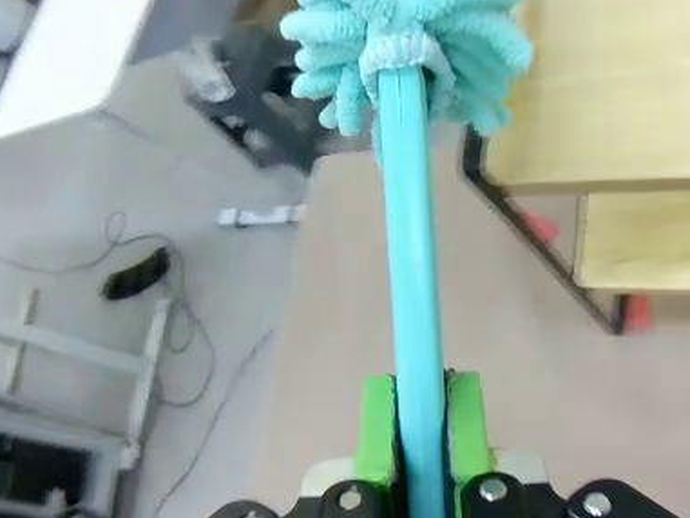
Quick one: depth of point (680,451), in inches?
19.5 in

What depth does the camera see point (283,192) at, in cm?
209.6 cm

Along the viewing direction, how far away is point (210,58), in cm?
176.2 cm

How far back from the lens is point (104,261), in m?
2.557 m

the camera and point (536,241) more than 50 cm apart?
nope

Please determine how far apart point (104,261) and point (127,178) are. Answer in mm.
371 mm

